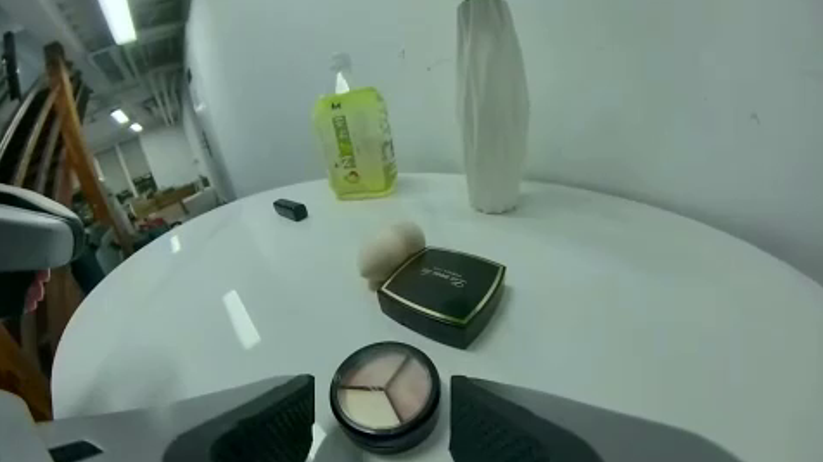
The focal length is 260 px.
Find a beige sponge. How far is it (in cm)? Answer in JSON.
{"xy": [389, 248], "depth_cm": 19.1}
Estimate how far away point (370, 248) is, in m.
0.195
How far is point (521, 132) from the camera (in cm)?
22.0
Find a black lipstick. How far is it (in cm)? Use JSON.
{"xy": [291, 210], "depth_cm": 36.0}
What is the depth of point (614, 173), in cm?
25.6
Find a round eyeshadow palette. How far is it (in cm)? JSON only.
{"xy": [382, 395], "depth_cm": 10.9}
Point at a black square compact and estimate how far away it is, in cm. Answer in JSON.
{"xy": [441, 291], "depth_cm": 15.5}
